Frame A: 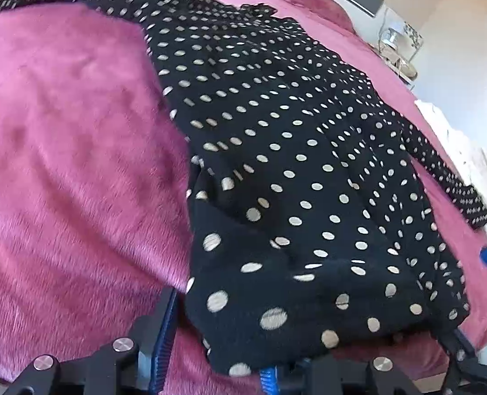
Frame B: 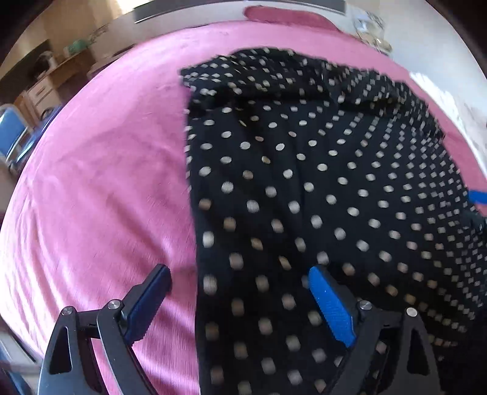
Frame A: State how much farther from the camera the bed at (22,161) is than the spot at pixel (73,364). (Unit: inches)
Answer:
1.9 inches
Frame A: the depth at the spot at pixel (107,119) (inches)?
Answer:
5.7 inches
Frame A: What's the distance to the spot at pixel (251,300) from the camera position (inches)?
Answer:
3.3 inches
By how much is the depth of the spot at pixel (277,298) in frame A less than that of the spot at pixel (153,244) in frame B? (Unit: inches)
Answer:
1.6 inches
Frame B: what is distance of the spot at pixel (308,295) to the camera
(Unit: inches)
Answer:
4.1 inches
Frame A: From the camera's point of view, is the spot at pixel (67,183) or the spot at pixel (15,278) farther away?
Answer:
the spot at pixel (67,183)
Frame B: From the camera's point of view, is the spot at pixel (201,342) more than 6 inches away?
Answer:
nope
